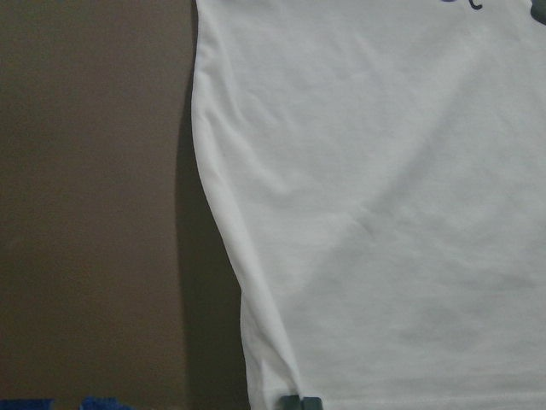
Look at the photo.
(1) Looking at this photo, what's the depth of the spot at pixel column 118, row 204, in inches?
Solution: Around 8.1 inches.
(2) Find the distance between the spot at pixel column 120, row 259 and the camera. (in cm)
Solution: 20.2 centimetres or so.
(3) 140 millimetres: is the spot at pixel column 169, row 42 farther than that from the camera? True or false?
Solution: True.
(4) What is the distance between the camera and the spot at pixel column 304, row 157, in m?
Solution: About 0.230 metres.
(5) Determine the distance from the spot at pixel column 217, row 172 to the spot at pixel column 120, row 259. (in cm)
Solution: Somewhere around 6.8 centimetres.
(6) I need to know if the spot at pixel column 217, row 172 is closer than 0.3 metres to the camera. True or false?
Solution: True.
